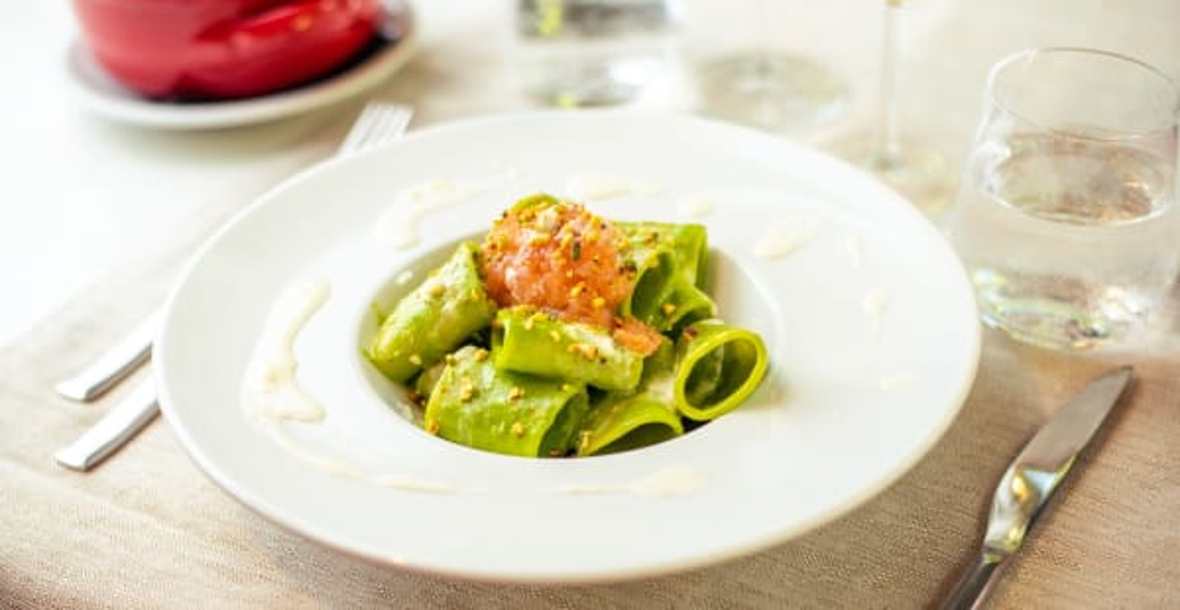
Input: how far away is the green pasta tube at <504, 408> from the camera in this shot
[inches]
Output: 22.8
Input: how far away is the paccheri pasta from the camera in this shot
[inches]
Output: 23.1
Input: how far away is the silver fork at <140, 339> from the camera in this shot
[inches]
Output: 26.0
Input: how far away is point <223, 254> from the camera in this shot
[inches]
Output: 24.9
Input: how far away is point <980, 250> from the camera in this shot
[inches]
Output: 25.7
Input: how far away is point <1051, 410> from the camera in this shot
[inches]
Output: 24.2
